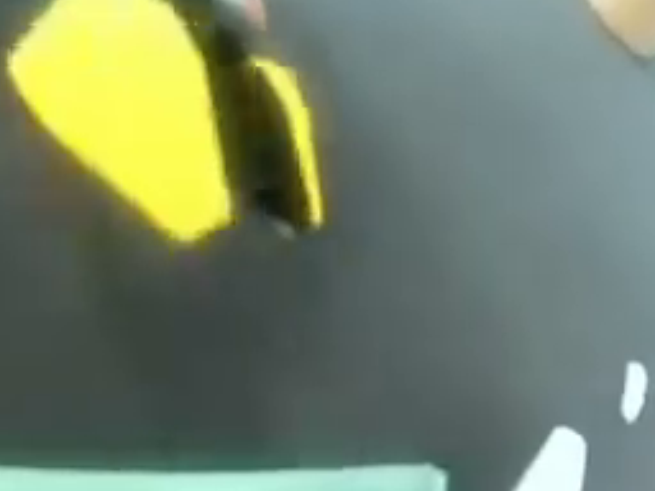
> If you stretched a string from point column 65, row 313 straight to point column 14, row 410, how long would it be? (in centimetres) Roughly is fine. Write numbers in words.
three centimetres
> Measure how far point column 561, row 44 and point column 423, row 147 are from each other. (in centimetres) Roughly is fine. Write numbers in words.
twenty-one centimetres
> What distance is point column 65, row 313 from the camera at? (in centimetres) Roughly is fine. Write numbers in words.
fifteen centimetres
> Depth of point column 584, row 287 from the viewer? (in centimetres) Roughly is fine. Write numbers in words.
twenty-five centimetres
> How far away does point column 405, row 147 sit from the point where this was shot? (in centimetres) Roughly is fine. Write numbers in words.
twenty-four centimetres
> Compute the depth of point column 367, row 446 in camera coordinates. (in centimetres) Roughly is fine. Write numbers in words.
seventeen centimetres
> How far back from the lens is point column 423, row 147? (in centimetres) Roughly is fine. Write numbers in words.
twenty-four centimetres
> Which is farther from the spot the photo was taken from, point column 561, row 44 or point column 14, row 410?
point column 561, row 44
